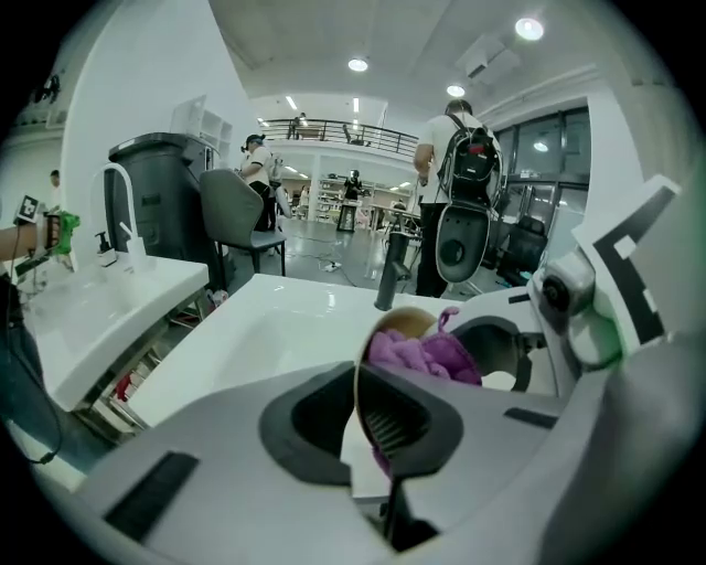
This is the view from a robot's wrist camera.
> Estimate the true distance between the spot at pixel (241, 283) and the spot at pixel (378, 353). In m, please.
around 1.400 m
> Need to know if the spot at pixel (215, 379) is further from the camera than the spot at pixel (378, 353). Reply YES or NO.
YES
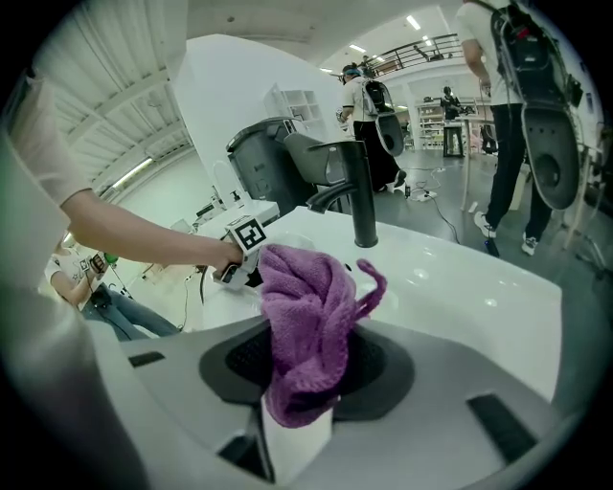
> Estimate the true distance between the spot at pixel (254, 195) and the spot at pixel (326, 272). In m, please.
around 1.349 m
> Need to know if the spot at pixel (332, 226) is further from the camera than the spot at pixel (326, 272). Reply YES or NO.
YES
